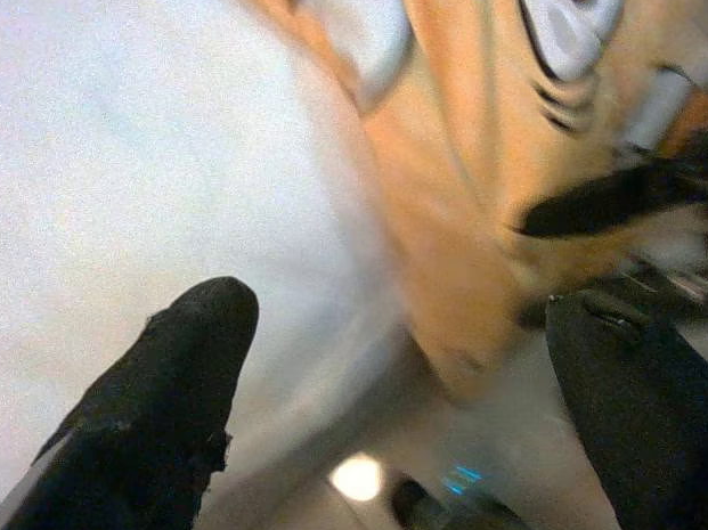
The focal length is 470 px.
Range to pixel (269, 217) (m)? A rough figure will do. 0.27 metres, roughly.
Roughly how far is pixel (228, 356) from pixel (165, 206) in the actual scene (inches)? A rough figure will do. 8 inches or so.
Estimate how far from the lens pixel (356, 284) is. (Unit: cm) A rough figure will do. Around 29 centimetres.
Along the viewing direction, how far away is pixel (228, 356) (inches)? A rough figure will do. 3 inches from the camera.
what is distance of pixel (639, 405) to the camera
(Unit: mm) About 67 millimetres from the camera.
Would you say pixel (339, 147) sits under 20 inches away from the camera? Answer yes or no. Yes
